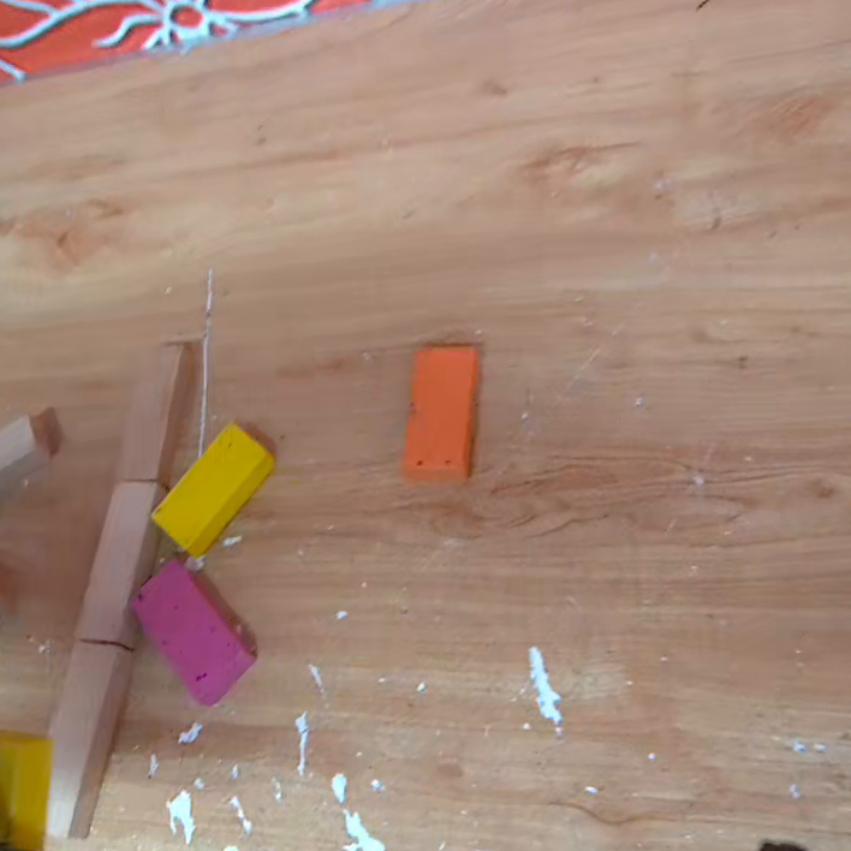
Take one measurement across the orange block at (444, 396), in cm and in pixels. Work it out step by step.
Physical size ~ 6.5 cm
Edge pixels: (435, 481), (450, 345)
Apparent size = sqrt((450 - 435)**2 + (481 - 345)**2) = 137 px
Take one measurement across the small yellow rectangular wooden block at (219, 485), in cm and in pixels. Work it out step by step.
Physical size ~ 6.0 cm
Edge pixels: (173, 538), (258, 442)
Apparent size = sqrt((258 - 173)**2 + (538 - 442)**2) = 128 px
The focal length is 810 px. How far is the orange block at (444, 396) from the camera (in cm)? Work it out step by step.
Depth = focal length * physical size / apparent size = 810 * 6.5 / 137 = 38.4 cm
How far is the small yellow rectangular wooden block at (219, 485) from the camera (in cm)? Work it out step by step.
Depth = focal length * physical size / apparent size = 810 * 6.0 / 128 = 38.0 cm
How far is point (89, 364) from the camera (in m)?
0.477
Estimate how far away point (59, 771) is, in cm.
35.3
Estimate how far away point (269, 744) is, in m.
0.347
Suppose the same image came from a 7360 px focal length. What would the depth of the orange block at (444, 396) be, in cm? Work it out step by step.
Depth = focal length * physical size / apparent size = 7360 * 6.5 / 137 = 349.2 cm
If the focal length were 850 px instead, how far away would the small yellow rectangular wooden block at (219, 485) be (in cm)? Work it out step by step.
Depth = focal length * physical size / apparent size = 850 * 6.0 / 128 = 39.8 cm
